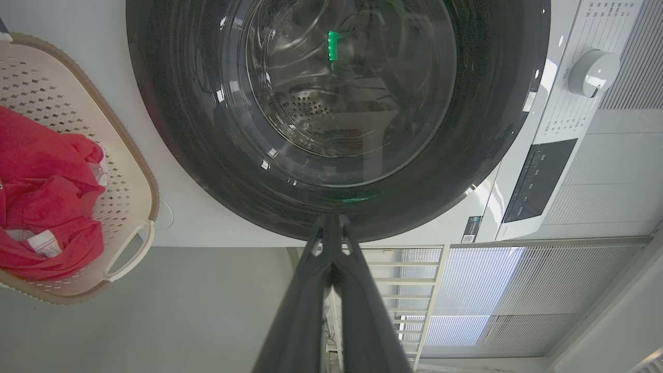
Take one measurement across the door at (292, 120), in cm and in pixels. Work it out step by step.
Physical size ~ 45.3 cm
Edges: (152, 120), (517, 120)
Apparent size = 517 - 152 = 365 px
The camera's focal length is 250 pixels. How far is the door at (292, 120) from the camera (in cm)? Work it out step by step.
Depth = focal length * physical size / apparent size = 250 * 45.3 / 365 = 31.0 cm
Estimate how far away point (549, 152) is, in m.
0.37
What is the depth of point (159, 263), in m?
0.58
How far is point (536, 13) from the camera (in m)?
0.24
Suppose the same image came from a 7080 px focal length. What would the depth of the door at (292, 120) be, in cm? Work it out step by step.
Depth = focal length * physical size / apparent size = 7080 * 45.3 / 365 = 878.7 cm
